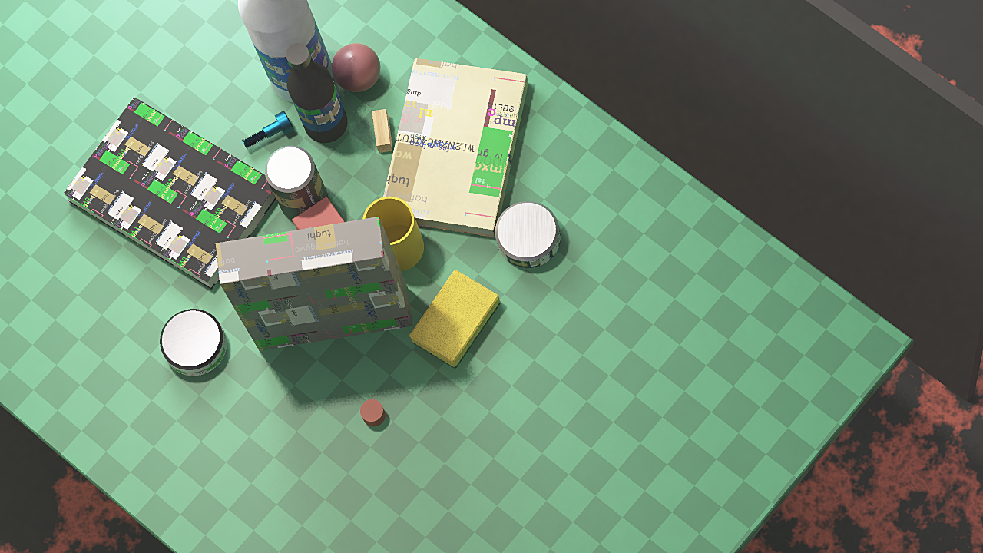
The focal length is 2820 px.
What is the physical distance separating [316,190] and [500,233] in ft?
0.817

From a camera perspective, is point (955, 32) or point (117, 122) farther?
point (955, 32)

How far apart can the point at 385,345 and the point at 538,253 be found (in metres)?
0.237

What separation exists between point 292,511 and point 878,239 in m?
0.927

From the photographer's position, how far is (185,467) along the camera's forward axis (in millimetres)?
3691

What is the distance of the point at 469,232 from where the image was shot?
3758 mm

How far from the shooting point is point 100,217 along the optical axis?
380.7 centimetres

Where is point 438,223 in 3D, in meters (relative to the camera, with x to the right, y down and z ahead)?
(-0.070, -0.071, 3.750)

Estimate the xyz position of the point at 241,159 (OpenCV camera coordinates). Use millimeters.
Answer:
(-340, -159, 3829)

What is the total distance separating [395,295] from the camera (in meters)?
3.603

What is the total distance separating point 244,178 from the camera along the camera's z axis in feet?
12.425

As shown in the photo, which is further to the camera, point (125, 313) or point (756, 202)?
point (756, 202)

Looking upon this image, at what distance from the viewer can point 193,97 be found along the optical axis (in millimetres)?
3868

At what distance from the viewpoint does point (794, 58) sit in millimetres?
3606

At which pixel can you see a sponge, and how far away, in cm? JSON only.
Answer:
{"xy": [455, 319], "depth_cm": 369.0}

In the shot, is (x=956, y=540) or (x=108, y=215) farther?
(x=956, y=540)

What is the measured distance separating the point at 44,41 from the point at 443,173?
611 millimetres

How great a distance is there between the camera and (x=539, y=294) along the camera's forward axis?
3720mm
